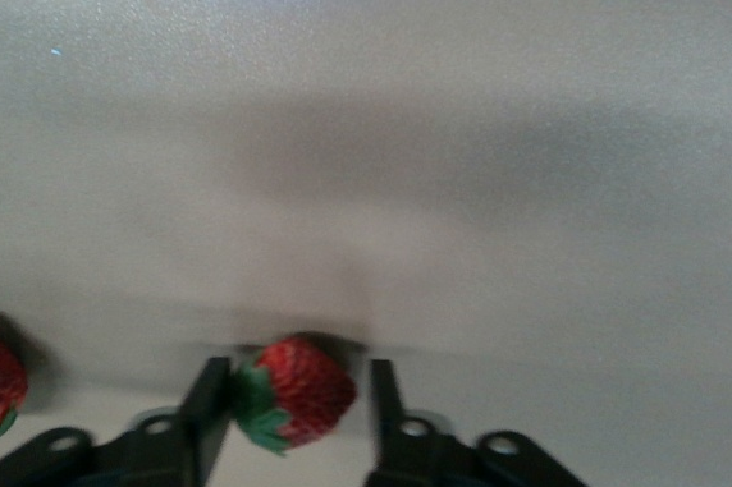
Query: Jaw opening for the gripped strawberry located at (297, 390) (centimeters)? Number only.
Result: 3.2
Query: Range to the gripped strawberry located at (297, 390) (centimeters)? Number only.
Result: 13.8
